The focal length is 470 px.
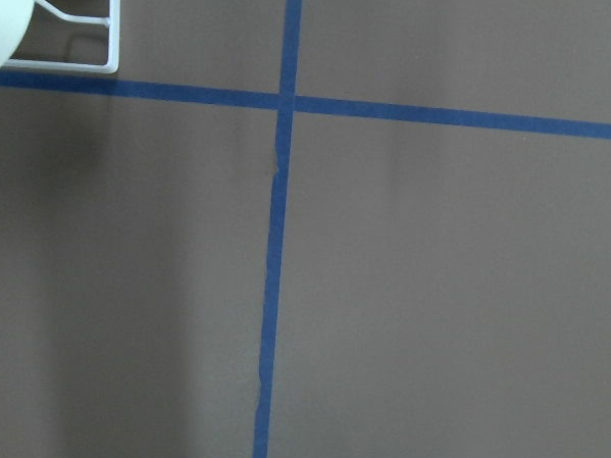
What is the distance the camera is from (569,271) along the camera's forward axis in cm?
32.5

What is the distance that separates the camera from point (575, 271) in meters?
0.33

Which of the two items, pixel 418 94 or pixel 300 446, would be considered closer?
pixel 418 94

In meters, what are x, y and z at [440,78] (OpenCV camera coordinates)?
(0.086, -0.096, 0.300)

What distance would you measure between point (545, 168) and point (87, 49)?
300mm

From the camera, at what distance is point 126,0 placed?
279mm

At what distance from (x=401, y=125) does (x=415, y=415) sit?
0.20m

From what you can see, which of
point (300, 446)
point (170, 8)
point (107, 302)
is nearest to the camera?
point (170, 8)

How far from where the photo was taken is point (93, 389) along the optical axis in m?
0.31

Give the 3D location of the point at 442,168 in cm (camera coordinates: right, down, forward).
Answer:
(8.9, -3.9, 30.8)

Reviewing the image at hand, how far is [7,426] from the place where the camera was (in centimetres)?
30.8

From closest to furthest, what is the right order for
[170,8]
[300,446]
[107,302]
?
1. [170,8]
2. [107,302]
3. [300,446]

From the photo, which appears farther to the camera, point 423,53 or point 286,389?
point 286,389

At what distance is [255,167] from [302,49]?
79 millimetres

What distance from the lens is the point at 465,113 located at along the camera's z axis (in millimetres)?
305

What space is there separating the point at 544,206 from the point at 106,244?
288mm

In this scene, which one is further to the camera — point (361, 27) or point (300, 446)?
point (300, 446)

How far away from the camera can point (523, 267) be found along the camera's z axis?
1.056ft

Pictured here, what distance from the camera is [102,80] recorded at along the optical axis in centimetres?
28.4

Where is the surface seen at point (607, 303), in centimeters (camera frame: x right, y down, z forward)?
(21.1, 5.2, 33.0)

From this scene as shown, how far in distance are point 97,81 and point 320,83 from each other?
0.14 m

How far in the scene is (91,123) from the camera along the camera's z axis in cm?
28.7

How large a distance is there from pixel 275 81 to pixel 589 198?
223mm
